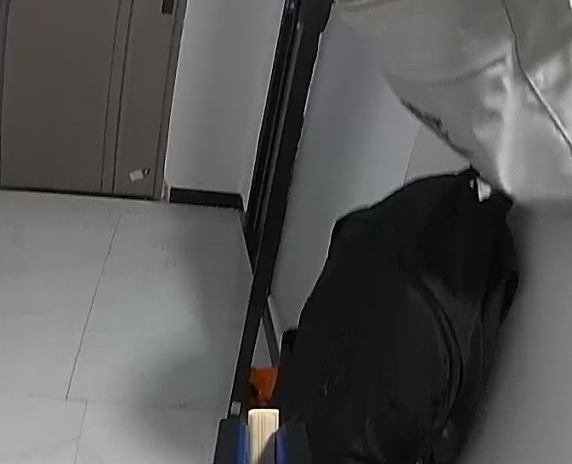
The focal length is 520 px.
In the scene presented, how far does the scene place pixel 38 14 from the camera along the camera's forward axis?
201.7 cm

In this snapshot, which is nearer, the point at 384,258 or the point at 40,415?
the point at 384,258

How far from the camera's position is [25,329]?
132.0 cm

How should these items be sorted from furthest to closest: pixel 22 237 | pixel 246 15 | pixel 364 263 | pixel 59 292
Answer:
pixel 246 15 → pixel 22 237 → pixel 59 292 → pixel 364 263

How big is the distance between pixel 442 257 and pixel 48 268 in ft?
5.06

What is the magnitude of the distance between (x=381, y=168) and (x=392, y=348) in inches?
19.45

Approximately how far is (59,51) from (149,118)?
53.1 centimetres

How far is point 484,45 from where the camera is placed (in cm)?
28.0

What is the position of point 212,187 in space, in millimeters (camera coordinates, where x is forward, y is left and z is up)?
(2485, 349, 216)

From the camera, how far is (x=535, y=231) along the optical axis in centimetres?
44.8

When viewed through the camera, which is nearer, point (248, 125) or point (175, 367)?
point (175, 367)

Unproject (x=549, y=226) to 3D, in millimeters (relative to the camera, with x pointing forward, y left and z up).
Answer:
(427, -234, 12)

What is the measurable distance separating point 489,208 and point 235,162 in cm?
206.1

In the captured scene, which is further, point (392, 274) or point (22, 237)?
point (22, 237)

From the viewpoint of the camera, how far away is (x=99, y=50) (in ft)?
7.02

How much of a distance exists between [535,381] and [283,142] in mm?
607

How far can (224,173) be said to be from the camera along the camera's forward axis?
2468 mm

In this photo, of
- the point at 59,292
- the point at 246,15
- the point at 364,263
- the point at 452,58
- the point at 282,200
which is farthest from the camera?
the point at 246,15

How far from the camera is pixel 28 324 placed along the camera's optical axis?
1350mm

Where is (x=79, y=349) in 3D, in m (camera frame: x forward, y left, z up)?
(1.295, 0.550, -0.303)

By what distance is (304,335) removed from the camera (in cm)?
58.4

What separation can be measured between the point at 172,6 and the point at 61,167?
908 millimetres

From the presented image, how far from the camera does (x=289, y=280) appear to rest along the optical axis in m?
1.39
